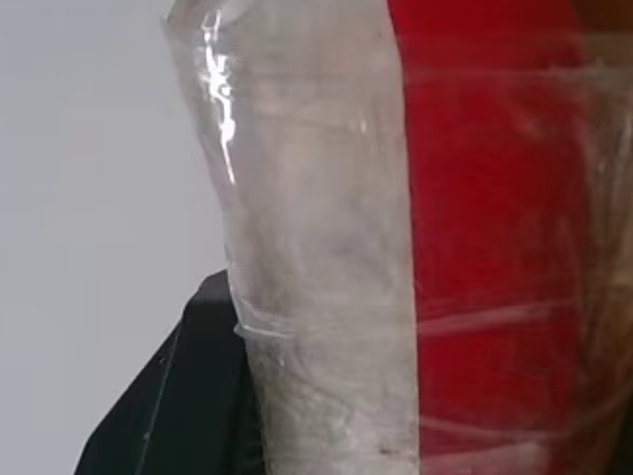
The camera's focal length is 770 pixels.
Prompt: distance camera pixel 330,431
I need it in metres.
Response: Approx. 0.069 metres.

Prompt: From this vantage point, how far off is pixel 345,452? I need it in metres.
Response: Approx. 0.070 metres.

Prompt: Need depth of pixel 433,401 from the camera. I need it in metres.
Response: Approx. 0.064 metres.

